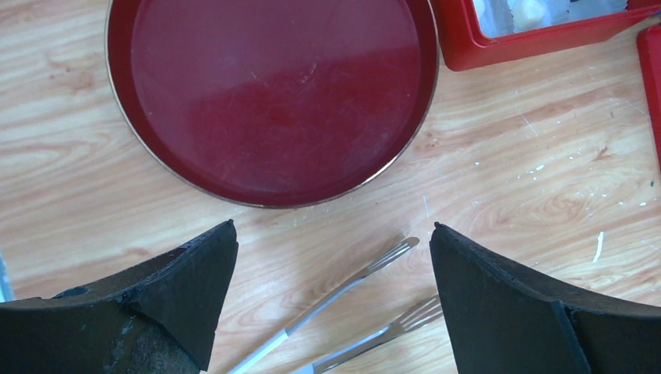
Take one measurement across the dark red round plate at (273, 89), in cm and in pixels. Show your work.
Real size ≈ 28.0 cm
Edge pixels: (119, 103), (429, 103)
Size in the image = 429 − 119 = 310 px
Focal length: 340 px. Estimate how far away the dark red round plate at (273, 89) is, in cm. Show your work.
Distance = focal length × real size ÷ size in the image = 340 × 28.0 ÷ 310 = 30.7 cm
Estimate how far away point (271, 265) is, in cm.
32.2
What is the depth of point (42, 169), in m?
0.306
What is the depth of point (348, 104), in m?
0.333
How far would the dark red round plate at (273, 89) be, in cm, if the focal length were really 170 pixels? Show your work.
Distance = focal length × real size ÷ size in the image = 170 × 28.0 ÷ 310 = 15.4 cm
